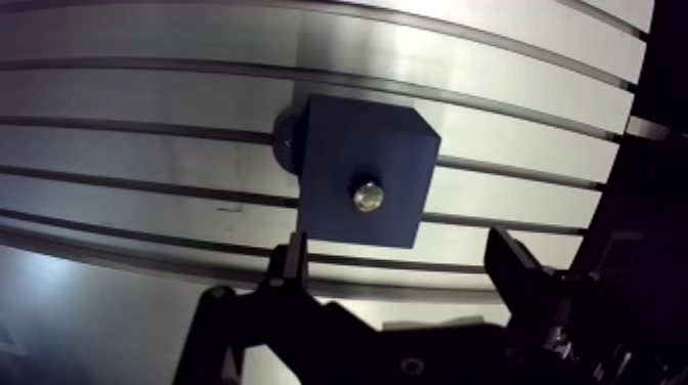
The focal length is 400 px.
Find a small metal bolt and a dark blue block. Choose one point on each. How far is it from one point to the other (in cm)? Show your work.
Small metal bolt: at (369, 196), depth ≈ 21.5 cm
Dark blue block: at (371, 139), depth ≈ 21.2 cm
Difference in the image plane ≈ 3.1 cm
Depth difference = 21.5 - 21.2 = 0.3 cm
Distance = √(difference in the image plane² + depth difference²) = √(3.1² + 0.3²) = 3.1 cm
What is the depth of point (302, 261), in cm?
14.3
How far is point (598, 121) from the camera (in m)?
0.278
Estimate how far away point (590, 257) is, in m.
1.572
